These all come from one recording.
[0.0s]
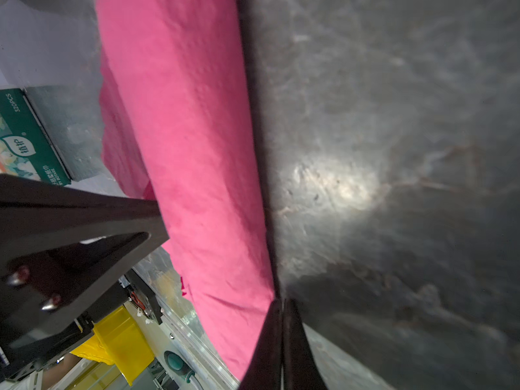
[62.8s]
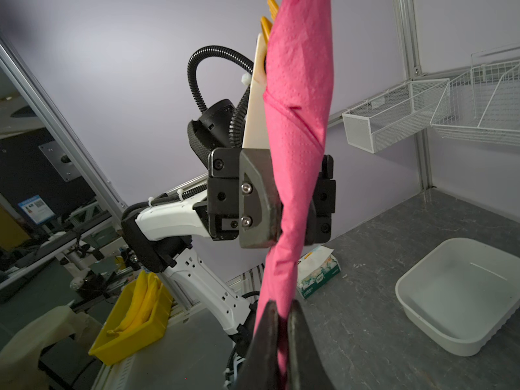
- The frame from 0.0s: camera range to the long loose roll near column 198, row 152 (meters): 0.06
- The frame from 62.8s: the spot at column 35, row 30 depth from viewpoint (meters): 0.56
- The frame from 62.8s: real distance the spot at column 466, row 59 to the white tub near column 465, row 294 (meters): 0.56
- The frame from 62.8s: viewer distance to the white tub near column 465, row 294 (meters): 0.45
